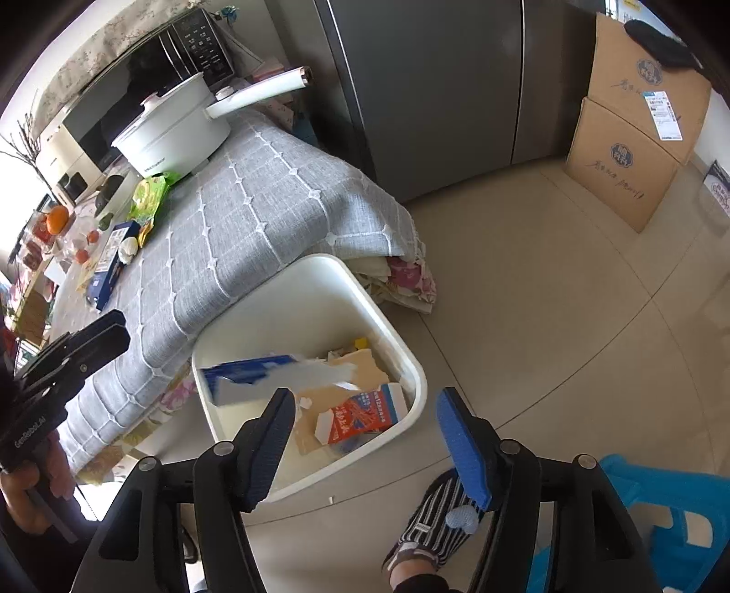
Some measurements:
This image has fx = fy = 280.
Operator: Which is closer to the camera if you compare the striped slipper seen at column 434, row 520 and the spot at column 329, row 198?
Robot: spot at column 329, row 198
Operator: Which sits further from the lens, the spot at column 145, row 251 or the pale tiled floor seen at column 570, row 297?
Robot: pale tiled floor seen at column 570, row 297
Operator: how far is it the striped slipper seen at column 434, row 520 to the spot at column 225, row 167
Give it in inches. Round it. Digits only.
Robot: 26
Operator: How far apart, point to point, are the pale tiled floor seen at column 570, row 297 and the spot at column 416, row 255, in inches? Round it. Digits only.
Robot: 16
Operator: How much distance lies between the spot at column 357, row 204 and the spot at column 552, row 465, point to point, in inches? Round it. Digits only.
Robot: 12
Operator: Is the spot at column 225, row 167 more remote from the camera than the spot at column 552, row 465?
Robot: Yes
Operator: Between the spot at column 357, row 204 and the spot at column 416, row 255, which is further from where the shot was taken?
Robot: spot at column 416, row 255
